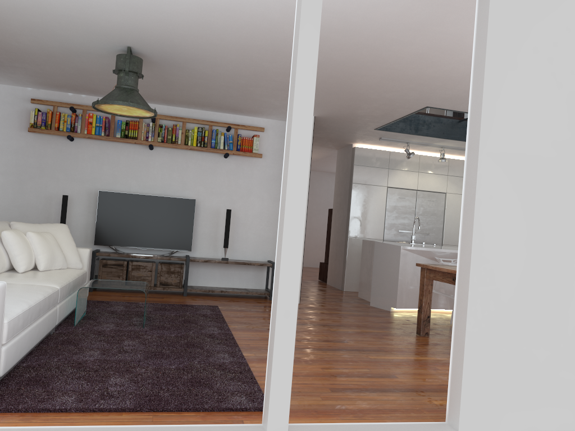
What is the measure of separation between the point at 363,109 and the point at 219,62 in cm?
206

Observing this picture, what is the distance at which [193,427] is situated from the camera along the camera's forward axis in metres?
2.00

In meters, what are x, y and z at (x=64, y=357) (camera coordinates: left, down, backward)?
(1.48, 0.94, -3.31)

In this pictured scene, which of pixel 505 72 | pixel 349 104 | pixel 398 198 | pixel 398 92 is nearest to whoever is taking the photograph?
pixel 505 72

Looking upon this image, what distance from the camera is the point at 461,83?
4765 millimetres

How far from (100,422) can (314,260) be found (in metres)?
10.7

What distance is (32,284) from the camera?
377 cm

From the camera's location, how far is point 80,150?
21.3 ft

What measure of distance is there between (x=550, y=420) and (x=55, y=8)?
415 centimetres

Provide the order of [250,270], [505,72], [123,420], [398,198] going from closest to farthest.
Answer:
1. [505,72]
2. [123,420]
3. [250,270]
4. [398,198]

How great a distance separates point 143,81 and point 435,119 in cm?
421

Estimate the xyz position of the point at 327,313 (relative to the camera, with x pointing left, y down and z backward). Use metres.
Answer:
(-0.48, 1.18, -6.00)

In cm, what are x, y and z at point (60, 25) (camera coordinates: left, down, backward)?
(187, -157, -410)

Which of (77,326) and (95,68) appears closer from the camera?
(77,326)

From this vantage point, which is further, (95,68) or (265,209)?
(265,209)

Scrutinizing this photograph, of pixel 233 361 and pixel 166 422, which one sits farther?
pixel 233 361

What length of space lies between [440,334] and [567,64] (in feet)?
11.7

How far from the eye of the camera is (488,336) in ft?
7.28

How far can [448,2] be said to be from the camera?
316 cm

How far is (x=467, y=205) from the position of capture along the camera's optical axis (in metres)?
2.26

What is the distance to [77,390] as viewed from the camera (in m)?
2.72

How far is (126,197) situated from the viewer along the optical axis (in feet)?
21.1

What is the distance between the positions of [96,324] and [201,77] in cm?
269
